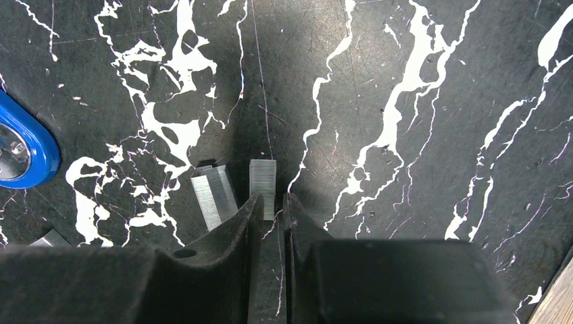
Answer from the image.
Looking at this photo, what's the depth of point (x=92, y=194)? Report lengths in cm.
14.9
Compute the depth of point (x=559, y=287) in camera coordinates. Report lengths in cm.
17.8
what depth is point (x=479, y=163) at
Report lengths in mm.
149
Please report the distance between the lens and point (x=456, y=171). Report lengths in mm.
150
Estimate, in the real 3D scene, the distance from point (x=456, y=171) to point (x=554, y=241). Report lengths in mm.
83
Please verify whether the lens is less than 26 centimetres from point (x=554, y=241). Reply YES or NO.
YES
